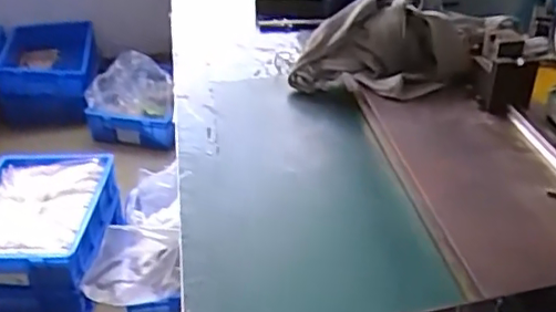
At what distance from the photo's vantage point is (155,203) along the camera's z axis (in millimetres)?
1625

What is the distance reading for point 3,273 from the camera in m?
1.371

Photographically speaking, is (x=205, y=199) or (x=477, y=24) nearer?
(x=205, y=199)

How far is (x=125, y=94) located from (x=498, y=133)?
185.3cm

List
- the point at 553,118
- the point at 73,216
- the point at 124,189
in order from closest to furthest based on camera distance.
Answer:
the point at 553,118 < the point at 73,216 < the point at 124,189

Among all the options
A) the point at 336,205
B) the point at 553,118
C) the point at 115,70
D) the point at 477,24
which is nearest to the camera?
the point at 336,205

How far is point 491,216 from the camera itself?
1.595 ft

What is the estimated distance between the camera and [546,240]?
1.455ft

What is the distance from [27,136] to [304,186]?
6.806ft

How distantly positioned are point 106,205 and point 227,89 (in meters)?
1.056

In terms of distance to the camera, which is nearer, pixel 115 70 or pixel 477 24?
pixel 477 24

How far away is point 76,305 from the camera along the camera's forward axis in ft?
4.531

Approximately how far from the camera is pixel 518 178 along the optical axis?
0.512 m

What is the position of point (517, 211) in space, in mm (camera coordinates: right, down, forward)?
(176, 41, 477)

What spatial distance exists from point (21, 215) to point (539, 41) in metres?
1.252

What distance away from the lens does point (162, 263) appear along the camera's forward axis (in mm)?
1408

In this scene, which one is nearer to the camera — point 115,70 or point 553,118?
point 553,118

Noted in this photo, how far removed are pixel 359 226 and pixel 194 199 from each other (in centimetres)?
14.6

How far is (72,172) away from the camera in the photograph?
1620 mm

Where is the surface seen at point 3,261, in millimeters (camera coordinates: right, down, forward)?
(-599, 231, 1368)

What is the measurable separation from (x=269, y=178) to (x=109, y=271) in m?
0.947

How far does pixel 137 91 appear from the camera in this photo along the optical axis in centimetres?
228.3

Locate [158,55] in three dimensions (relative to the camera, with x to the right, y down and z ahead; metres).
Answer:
(-0.445, -0.374, 2.390)
